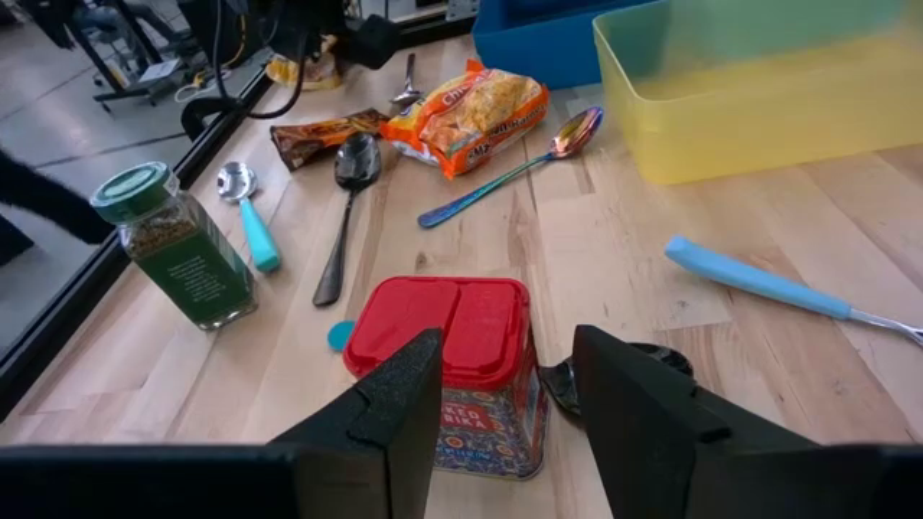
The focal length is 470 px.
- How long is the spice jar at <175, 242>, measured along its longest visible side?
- ~11.1 centimetres.
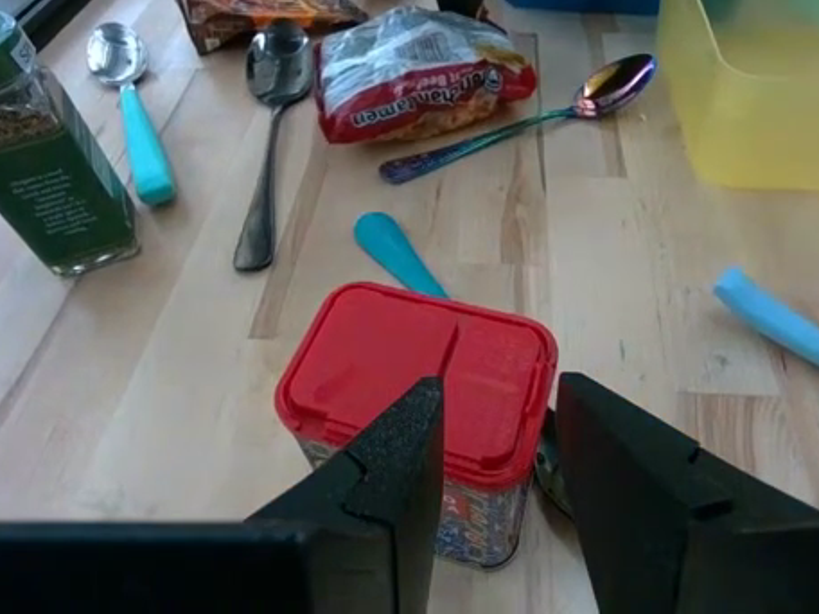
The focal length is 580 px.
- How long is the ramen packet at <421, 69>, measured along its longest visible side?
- ~12.0 centimetres.
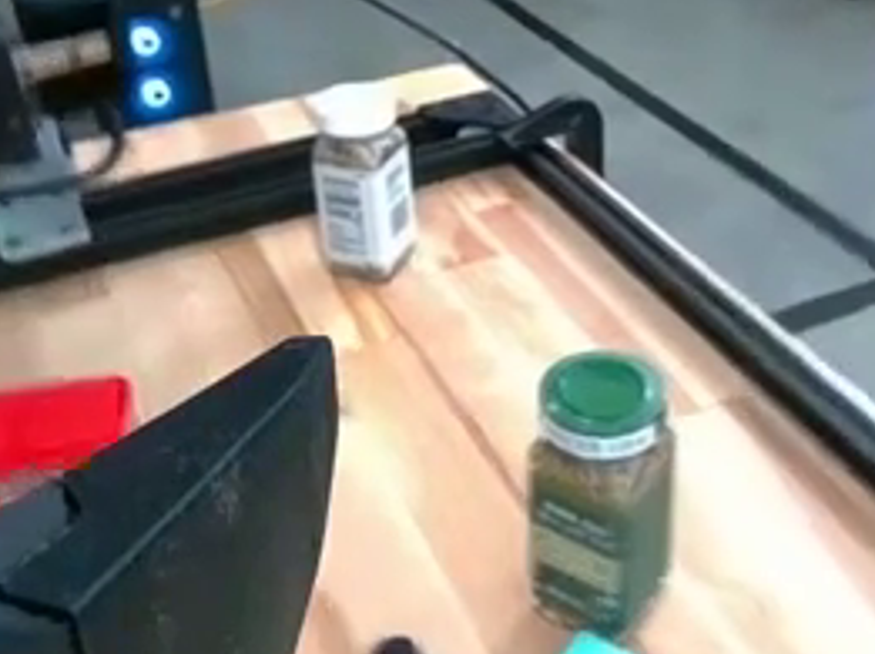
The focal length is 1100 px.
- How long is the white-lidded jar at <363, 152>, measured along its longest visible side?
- ~11.4 centimetres.
